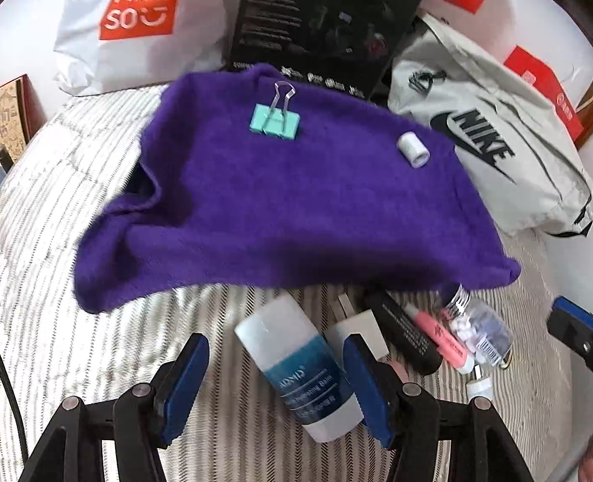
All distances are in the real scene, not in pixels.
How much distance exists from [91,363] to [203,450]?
0.262ft

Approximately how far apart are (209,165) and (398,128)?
229mm

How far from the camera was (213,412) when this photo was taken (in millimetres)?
109

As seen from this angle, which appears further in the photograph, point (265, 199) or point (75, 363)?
point (265, 199)

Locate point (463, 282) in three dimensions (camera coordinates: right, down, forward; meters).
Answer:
(0.141, 0.030, 0.183)

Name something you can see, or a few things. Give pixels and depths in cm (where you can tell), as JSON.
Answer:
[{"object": "purple towel", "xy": [289, 207], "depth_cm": 18.8}, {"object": "pink marker", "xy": [440, 338], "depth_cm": 16.0}, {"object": "grey-and-white striped cover", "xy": [47, 302]}, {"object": "white block", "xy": [361, 329]}, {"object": "teal binder clip", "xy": [275, 121], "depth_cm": 22.5}, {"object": "white Miniso bag", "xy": [128, 28]}]

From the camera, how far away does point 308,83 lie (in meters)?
0.324

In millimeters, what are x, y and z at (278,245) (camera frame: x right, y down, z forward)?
(-9, 2, 132)

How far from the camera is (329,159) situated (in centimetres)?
23.4

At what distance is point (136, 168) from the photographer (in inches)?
5.32

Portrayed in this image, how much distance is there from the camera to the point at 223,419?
0.354 ft

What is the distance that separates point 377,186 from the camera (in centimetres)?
23.3

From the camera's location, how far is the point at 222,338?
0.434 feet

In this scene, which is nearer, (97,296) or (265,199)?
(97,296)

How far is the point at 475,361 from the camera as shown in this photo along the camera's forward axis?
16.0 cm

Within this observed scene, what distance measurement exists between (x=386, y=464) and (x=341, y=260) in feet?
0.448

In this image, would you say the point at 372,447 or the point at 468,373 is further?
the point at 468,373

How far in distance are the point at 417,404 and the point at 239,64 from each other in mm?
391
